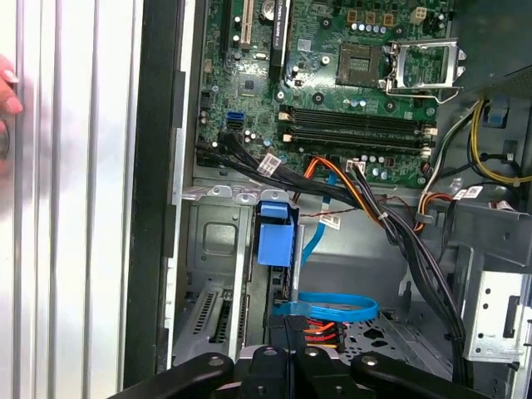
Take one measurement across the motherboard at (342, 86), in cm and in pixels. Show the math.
Actual size ≈ 22.6 cm
Edge pixels: (202, 74), (422, 93)
Apparent size = sqrt((422 - 202)^2 + (93 - 74)^2) = 221 px
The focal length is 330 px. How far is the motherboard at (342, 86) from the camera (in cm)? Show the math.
Distance from the camera = focal length * actual size / apparent size = 330 * 22.6 / 221 = 33.7 cm
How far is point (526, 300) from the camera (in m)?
0.21
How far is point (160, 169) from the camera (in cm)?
18.7
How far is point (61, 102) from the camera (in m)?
0.35
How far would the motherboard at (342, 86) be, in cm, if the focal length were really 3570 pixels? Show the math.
Distance from the camera = focal length * actual size / apparent size = 3570 * 22.6 / 221 = 365.1 cm
